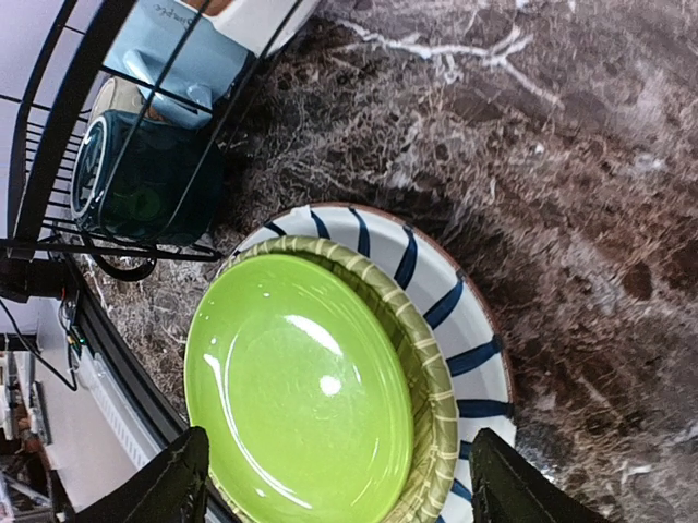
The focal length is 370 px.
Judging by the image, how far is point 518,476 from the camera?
0.066 metres

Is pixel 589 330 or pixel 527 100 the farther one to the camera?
pixel 527 100

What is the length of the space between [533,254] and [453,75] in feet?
0.357

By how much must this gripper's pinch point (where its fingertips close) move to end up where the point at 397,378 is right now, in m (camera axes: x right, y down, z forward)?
(0.021, -0.009, 0.039)

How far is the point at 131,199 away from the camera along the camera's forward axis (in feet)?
0.644

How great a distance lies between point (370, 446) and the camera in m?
0.145

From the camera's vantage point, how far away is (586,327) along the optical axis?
14.0 cm

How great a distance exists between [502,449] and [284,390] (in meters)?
0.127

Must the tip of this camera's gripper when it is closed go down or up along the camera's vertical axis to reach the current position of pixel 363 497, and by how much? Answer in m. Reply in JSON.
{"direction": "down", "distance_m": 0.053}

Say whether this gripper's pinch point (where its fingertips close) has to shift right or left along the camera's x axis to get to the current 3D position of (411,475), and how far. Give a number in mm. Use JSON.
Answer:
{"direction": "right", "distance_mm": 28}

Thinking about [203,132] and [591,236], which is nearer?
[591,236]

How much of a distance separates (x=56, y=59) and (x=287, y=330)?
0.739 m

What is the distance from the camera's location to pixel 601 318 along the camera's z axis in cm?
13.7

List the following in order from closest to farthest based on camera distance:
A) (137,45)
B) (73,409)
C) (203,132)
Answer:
(137,45) < (203,132) < (73,409)

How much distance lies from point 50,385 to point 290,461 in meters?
0.692

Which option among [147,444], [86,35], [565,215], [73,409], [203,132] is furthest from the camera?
[73,409]

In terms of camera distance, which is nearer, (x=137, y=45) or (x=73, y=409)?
(x=137, y=45)

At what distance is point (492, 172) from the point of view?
172 millimetres

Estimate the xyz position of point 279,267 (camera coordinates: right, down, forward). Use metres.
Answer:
(-0.028, 0.002, 0.173)

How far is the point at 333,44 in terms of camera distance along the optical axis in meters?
0.239

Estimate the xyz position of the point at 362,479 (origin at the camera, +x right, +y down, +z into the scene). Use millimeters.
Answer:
(10, 96, 146)

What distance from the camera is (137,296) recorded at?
352 mm

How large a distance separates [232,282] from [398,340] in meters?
0.097

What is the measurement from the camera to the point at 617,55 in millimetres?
135

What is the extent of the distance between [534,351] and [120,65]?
11.93 inches

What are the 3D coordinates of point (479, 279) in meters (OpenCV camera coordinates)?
(0.068, 0.008, 0.171)

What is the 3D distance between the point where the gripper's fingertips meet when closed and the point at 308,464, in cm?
9.4
